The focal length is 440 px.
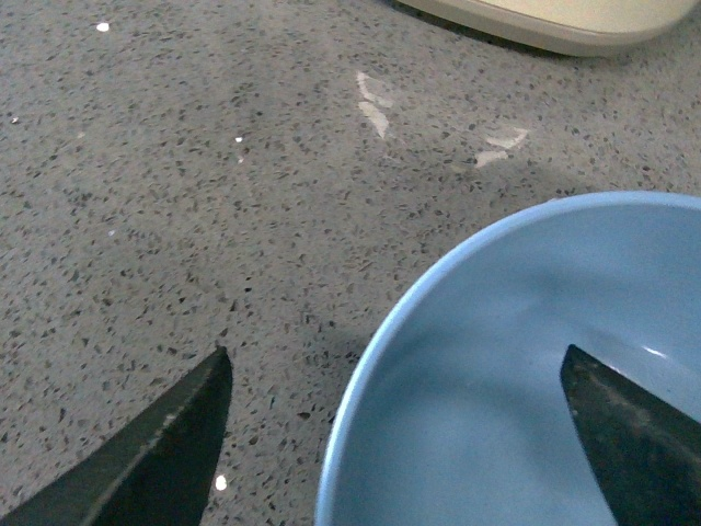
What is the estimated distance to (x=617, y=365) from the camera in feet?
0.426

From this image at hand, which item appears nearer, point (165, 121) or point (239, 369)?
point (239, 369)

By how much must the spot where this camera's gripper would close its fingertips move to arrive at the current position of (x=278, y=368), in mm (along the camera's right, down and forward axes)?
(-31, 9, 31)

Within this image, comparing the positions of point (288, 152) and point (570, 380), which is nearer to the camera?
point (570, 380)

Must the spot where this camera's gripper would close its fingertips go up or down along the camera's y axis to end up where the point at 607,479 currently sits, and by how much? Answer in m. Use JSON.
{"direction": "down", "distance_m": 0.019}

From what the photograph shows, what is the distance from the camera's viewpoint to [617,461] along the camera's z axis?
0.266ft

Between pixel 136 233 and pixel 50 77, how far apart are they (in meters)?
0.079

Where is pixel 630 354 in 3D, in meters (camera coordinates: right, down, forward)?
(0.083, 0.025, 0.128)

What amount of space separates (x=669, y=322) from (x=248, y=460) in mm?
125

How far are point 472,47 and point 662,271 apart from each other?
117 millimetres

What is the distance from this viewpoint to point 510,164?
159 millimetres

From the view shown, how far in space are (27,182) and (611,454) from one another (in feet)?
0.615

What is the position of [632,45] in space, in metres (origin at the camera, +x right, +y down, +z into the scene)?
(0.104, -0.082, 0.159)

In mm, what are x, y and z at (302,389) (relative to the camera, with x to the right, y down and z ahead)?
(-14, 36, 131)

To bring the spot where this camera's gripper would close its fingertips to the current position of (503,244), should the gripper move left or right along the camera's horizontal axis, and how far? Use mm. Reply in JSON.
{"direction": "right", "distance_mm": 22}

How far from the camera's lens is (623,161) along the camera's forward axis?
16.2 cm

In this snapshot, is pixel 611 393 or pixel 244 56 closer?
pixel 611 393

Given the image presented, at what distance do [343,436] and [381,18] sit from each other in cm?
17.1

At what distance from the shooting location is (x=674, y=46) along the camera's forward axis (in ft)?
0.598

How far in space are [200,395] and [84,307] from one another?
79 millimetres

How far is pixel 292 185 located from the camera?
15.3 cm

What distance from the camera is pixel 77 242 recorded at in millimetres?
144

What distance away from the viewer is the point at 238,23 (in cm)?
17.9

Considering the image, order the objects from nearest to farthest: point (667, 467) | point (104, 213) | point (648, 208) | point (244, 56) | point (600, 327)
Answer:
1. point (667, 467)
2. point (648, 208)
3. point (600, 327)
4. point (104, 213)
5. point (244, 56)

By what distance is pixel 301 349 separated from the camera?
0.134 m

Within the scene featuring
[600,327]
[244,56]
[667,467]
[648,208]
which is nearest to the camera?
[667,467]

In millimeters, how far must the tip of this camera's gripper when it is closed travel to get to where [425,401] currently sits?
31
